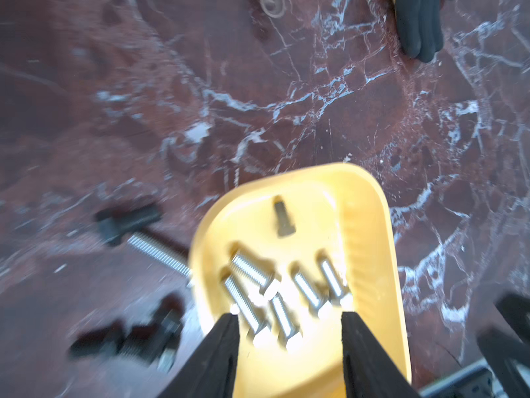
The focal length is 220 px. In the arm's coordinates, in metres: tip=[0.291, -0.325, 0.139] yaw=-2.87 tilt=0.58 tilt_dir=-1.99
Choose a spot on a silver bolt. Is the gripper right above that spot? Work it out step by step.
Silver bolt: at (243, 263)
Going straight down, the gripper lands at: (241, 254)
Gap right in the image ≈ 0.002 m
Gap up in the image ≈ -0.008 m
Image right, in the arm's axes = (cos(yaw), sin(yaw)) = (cos(-2.87), sin(-2.87)) = (-0.963, -0.268)
Image up, in the arm's axes = (-sin(yaw), cos(yaw)) = (0.268, -0.963)
Move = gap right · image right + gap up · image up = 0.002 · (-0.963, -0.268) + (-0.008) · (0.268, -0.963) = (-0.004, 0.007) m
New position = tip + move = (0.291, -0.325) + (-0.004, 0.007) = (0.287, -0.318) m
Distance to move = √((-0.004)² + 0.007²) = 0.008 m
Lined up (within 0.02 m)? 0.008 < 0.02, so yes
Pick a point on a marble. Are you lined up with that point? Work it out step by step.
Marble: at (137, 102)
Going straight down, the gripper lands at: (241, 254)
Gap right in the image ≈ -0.080 m
Gap up in the image ≈ 0.121 m
Image right, in the arm's axes = (cos(yaw), sin(yaw)) = (cos(-2.87), sin(-2.87)) = (-0.963, -0.268)
Image up, in the arm's axes = (-sin(yaw), cos(yaw)) = (0.268, -0.963)
Move = gap right · image right + gap up · image up = -0.080 · (-0.963, -0.268) + 0.121 · (0.268, -0.963) = (0.109, -0.095) m
New position = tip + move = (0.291, -0.325) + (0.109, -0.095) = (0.400, -0.420) m
Distance to move = √(0.109² + (-0.095)²) = 0.145 m
Lined up (within 0.02 m)? 0.145 ≥ 0.02, so no
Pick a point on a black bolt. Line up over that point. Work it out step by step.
Black bolt: at (117, 226)
Going straight down, the gripper lands at: (241, 254)
Gap right in the image ≈ -0.090 m
Gap up in the image ≈ 0.030 m
Image right, in the arm's axes = (cos(yaw), sin(yaw)) = (cos(-2.87), sin(-2.87)) = (-0.963, -0.268)
Image up, in the arm's axes = (-sin(yaw), cos(yaw)) = (0.268, -0.963)
Move = gap right · image right + gap up · image up = -0.090 · (-0.963, -0.268) + 0.030 · (0.268, -0.963) = (0.095, -0.005) m
New position = tip + move = (0.291, -0.325) + (0.095, -0.005) = (0.386, -0.330) m
Distance to move = √(0.095² + (-0.005)²) = 0.095 m
Lined up before the move (within 0.02 m)? 0.095 ≥ 0.02, so no
